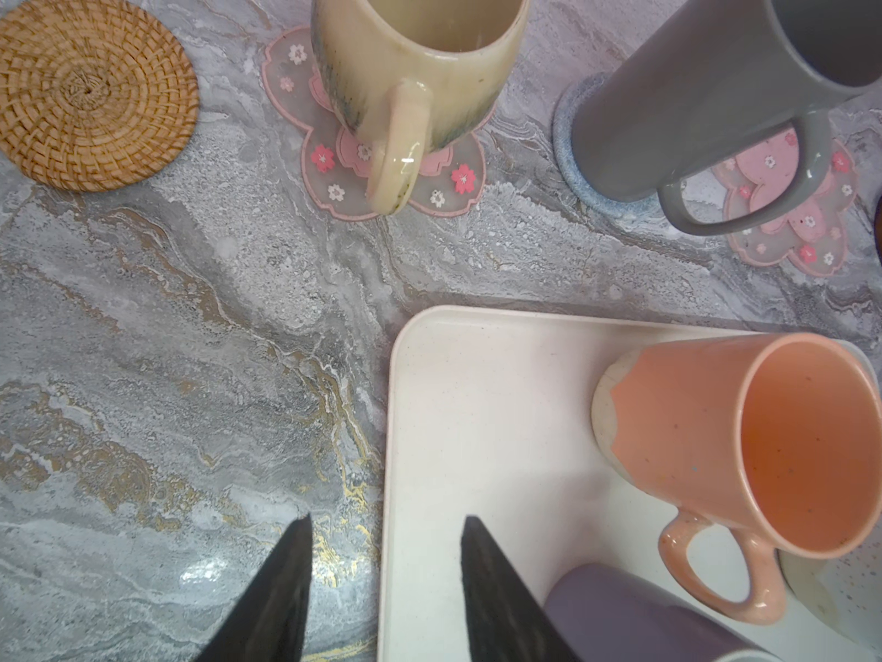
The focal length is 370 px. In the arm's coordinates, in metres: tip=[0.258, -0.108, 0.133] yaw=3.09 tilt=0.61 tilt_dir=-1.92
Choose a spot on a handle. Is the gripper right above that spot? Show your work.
Handle: at (812, 125)
Spot straight below the gripper: (338, 444)
Error right in the image ~ 0.197 m
Error up in the image ~ 0.140 m
Image right, in the arm's axes = (cos(yaw), sin(yaw)) = (cos(3.09), sin(3.09)) = (-0.999, 0.052)
Image up, in the arm's axes = (-sin(yaw), cos(yaw)) = (-0.052, -0.999)
Move = error right * image right + error up * image up = 0.197 * (-0.999, 0.052) + 0.140 * (-0.052, -0.999) = (-0.204, -0.130) m
New position = tip + move = (0.258, -0.108) + (-0.204, -0.130) = (0.054, -0.238) m
Length of the move = sqrt((-0.204)**2 + (-0.130)**2) = 0.242 m
Lined up (within 0.02 m)? 0.242 >= 0.02, so no
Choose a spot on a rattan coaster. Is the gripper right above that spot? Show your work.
Rattan coaster: at (84, 79)
Spot straight below the gripper: (338, 444)
Error right in the image ~ -0.142 m
Error up in the image ~ 0.188 m
Image right, in the arm's axes = (cos(yaw), sin(yaw)) = (cos(3.09), sin(3.09)) = (-0.999, 0.052)
Image up, in the arm's axes = (-sin(yaw), cos(yaw)) = (-0.052, -0.999)
Move = error right * image right + error up * image up = -0.142 * (-0.999, 0.052) + 0.188 * (-0.052, -0.999) = (0.132, -0.195) m
New position = tip + move = (0.258, -0.108) + (0.132, -0.195) = (0.390, -0.303) m
Length of the move = sqrt(0.132**2 + (-0.195)**2) = 0.235 m
Lined up (within 0.02 m)? 0.235 >= 0.02, so no
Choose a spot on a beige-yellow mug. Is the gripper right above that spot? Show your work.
Beige-yellow mug: at (415, 60)
Spot straight below the gripper: (338, 444)
Error right in the image ~ 0.021 m
Error up in the image ~ 0.157 m
Image right, in the arm's axes = (cos(yaw), sin(yaw)) = (cos(3.09), sin(3.09)) = (-0.999, 0.052)
Image up, in the arm's axes = (-sin(yaw), cos(yaw)) = (-0.052, -0.999)
Move = error right * image right + error up * image up = 0.021 * (-0.999, 0.052) + 0.157 * (-0.052, -0.999) = (-0.029, -0.156) m
New position = tip + move = (0.258, -0.108) + (-0.029, -0.156) = (0.229, -0.264) m
Length of the move = sqrt((-0.029)**2 + (-0.156)**2) = 0.159 m
Lined up (within 0.02 m)? 0.159 >= 0.02, so no
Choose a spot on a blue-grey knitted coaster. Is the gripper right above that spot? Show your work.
Blue-grey knitted coaster: at (646, 208)
Spot straight below the gripper: (338, 444)
Error right in the image ~ 0.224 m
Error up in the image ~ 0.151 m
Image right, in the arm's axes = (cos(yaw), sin(yaw)) = (cos(3.09), sin(3.09)) = (-0.999, 0.052)
Image up, in the arm's axes = (-sin(yaw), cos(yaw)) = (-0.052, -0.999)
Move = error right * image right + error up * image up = 0.224 * (-0.999, 0.052) + 0.151 * (-0.052, -0.999) = (-0.232, -0.139) m
New position = tip + move = (0.258, -0.108) + (-0.232, -0.139) = (0.026, -0.247) m
Length of the move = sqrt((-0.232)**2 + (-0.139)**2) = 0.270 m
Lined up (within 0.02 m)? 0.270 >= 0.02, so no
